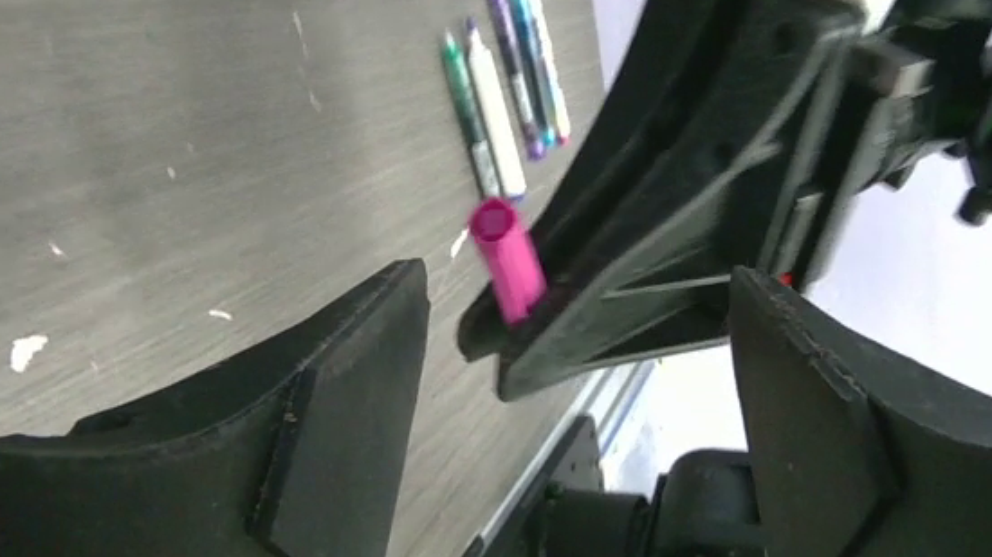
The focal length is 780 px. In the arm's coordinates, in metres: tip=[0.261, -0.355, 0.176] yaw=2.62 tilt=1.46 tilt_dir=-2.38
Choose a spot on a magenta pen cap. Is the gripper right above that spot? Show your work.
Magenta pen cap: pixel (507, 249)
Where the gripper would land: (16, 338)
Error right in the picture ≈ 0.021 m
Error up in the picture ≈ 0.017 m
Picture right, in the arm's axes = (cos(yaw), sin(yaw)) = (cos(2.62), sin(2.62)) = (-0.867, 0.498)
Picture up, in the arm's axes = (-sin(yaw), cos(yaw)) = (-0.498, -0.867)
Move = error right × picture right + error up × picture up = 0.021 × (-0.867, 0.498) + 0.017 × (-0.498, -0.867) = (-0.027, -0.004) m
Goal = tip + move = (0.261, -0.355) + (-0.027, -0.004) = (0.234, -0.359) m
Distance to move = √((-0.027)² + (-0.004)²) = 0.027 m
Lined up (within 0.02 m)? 0.027 ≥ 0.02, so no
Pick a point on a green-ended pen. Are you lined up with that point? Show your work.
Green-ended pen: pixel (464, 100)
Where the gripper would land: (16, 338)
Error right in the picture ≈ 0.193 m
Error up in the picture ≈ 0.168 m
Picture right, in the arm's axes = (cos(yaw), sin(yaw)) = (cos(2.62), sin(2.62)) = (-0.867, 0.498)
Picture up, in the arm's axes = (-sin(yaw), cos(yaw)) = (-0.498, -0.867)
Move = error right × picture right + error up × picture up = 0.193 × (-0.867, 0.498) + 0.168 × (-0.498, -0.867) = (-0.251, -0.050) m
Goal = tip + move = (0.261, -0.355) + (-0.251, -0.050) = (0.010, -0.405) m
Distance to move = √((-0.251)² + (-0.050)²) = 0.256 m
Lined up (within 0.02 m)? 0.256 ≥ 0.02, so no
